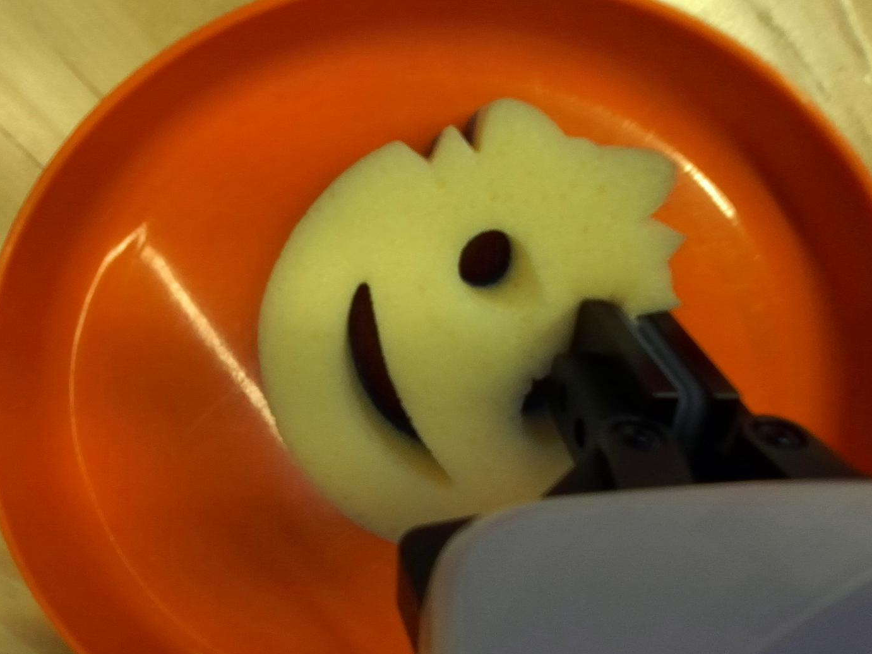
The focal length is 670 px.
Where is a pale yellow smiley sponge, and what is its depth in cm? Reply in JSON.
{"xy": [449, 455], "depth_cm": 16.6}
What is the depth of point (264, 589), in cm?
22.1
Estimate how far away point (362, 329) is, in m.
0.172
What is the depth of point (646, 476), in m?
0.102
